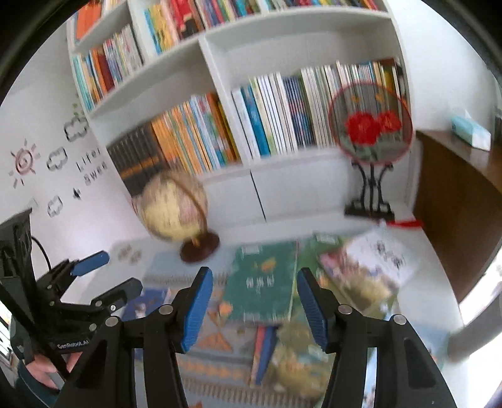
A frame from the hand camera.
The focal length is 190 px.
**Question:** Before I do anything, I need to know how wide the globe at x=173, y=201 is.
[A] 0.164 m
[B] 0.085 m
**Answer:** [A] 0.164 m

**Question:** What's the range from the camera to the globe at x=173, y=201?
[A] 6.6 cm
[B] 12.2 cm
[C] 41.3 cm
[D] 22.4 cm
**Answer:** [C] 41.3 cm

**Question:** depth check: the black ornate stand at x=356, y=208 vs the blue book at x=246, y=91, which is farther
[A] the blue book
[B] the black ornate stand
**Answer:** [B] the black ornate stand

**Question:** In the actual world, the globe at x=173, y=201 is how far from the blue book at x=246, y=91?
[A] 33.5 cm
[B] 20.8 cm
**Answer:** [A] 33.5 cm

